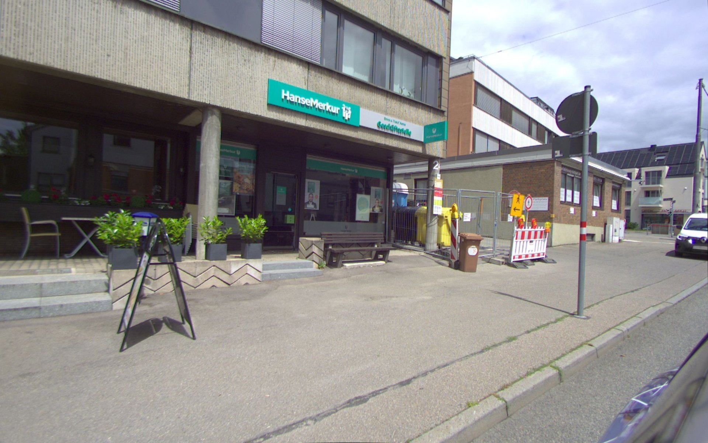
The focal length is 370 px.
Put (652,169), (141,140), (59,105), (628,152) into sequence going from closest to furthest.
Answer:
(59,105)
(141,140)
(652,169)
(628,152)

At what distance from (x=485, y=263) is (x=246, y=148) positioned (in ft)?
23.6

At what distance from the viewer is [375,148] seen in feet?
34.9

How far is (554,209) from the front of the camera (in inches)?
663

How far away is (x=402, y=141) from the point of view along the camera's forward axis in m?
10.2

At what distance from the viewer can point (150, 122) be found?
26.6 feet

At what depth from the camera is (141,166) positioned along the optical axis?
12565 mm

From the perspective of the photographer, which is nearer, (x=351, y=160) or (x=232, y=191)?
(x=232, y=191)

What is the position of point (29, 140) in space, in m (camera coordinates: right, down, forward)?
(-9.27, -2.13, 10.62)

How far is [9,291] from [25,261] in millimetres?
2081

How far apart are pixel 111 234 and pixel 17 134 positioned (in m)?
8.82

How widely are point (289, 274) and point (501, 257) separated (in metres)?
7.26

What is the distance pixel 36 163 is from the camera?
10.8m

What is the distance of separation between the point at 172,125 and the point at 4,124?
4.30m

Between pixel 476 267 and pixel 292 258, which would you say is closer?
pixel 292 258

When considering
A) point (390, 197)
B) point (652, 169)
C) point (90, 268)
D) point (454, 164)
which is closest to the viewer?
point (90, 268)

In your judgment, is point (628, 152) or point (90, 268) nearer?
point (90, 268)

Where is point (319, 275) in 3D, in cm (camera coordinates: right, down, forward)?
(-62, 117, 769)

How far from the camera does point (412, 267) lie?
880cm

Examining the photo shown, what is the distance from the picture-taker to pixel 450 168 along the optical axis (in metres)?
21.3

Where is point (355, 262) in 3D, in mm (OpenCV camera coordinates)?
(141, 1001, 8503)

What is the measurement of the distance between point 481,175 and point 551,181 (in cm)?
358

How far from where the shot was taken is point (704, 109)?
93.5ft
